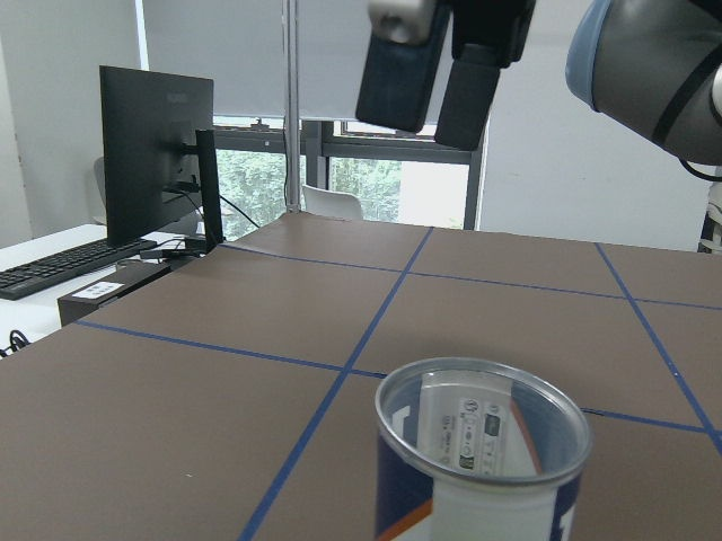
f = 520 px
| depth of the spot at x=269, y=302 | 82.5 centimeters |
| the spot at x=269, y=302 ↔ the spot at x=173, y=118 distance | 54.7 centimeters |
| closest between the spot at x=653, y=404 and the spot at x=0, y=273 | the spot at x=653, y=404 |
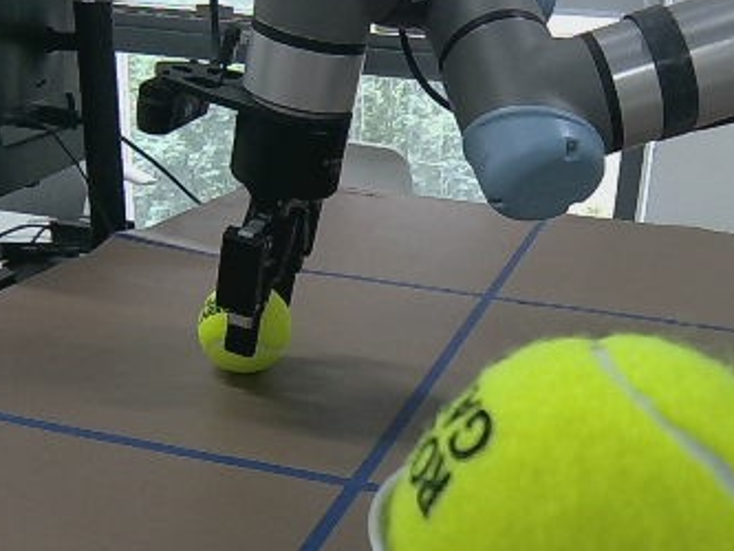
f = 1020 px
| depth of the spot at x=578, y=318 | 92.4 centimeters |
| the spot at x=29, y=479 ↔ the spot at x=693, y=111 distance | 44.3 centimeters |
